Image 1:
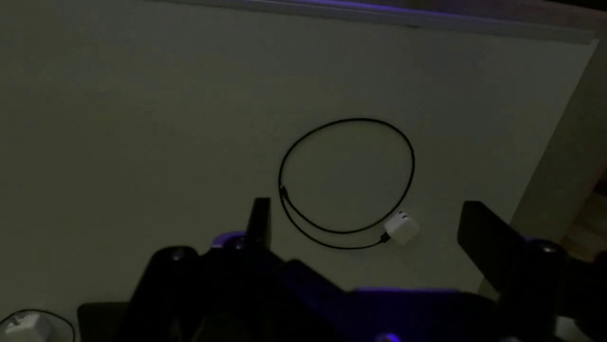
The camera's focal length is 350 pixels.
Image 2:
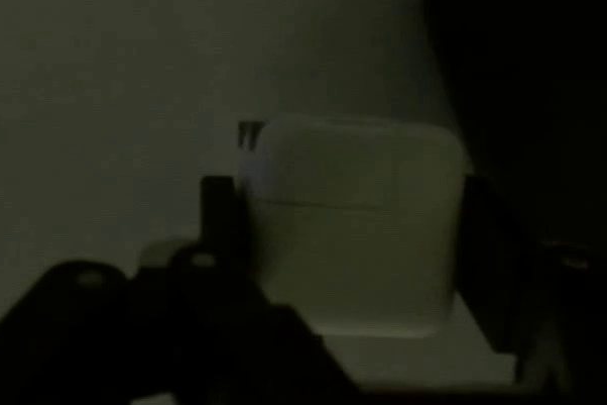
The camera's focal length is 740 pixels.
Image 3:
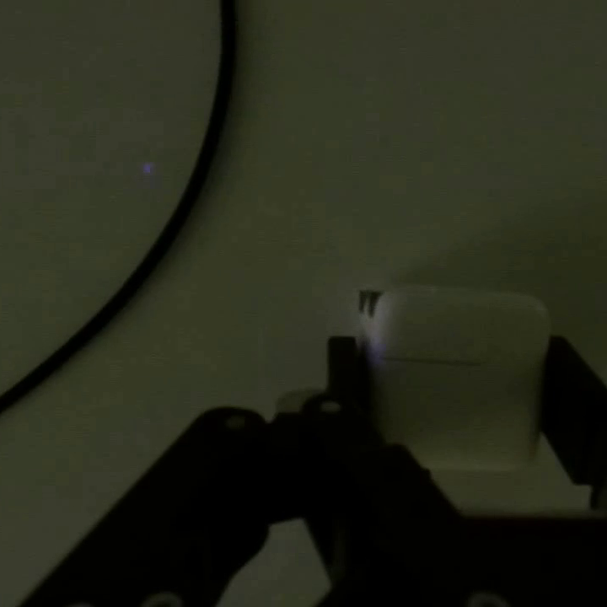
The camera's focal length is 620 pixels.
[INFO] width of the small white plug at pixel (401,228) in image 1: 50 millimeters
